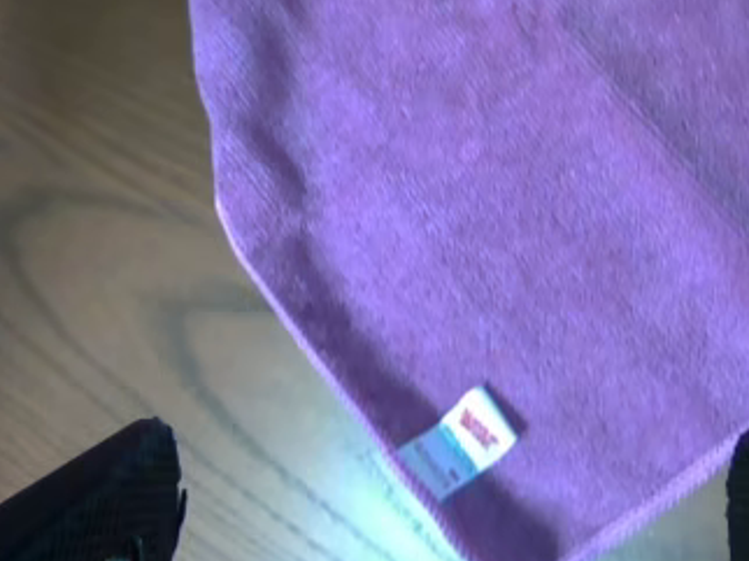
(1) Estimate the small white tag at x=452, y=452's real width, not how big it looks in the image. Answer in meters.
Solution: 0.019m wide.
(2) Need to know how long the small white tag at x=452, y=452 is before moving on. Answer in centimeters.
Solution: 3.6cm end to end.
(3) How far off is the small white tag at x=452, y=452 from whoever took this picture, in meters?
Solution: About 0.248m.
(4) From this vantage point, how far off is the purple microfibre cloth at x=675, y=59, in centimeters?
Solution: I'd say 23.1cm.
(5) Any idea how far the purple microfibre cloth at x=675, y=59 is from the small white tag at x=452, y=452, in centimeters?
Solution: approx 14.4cm
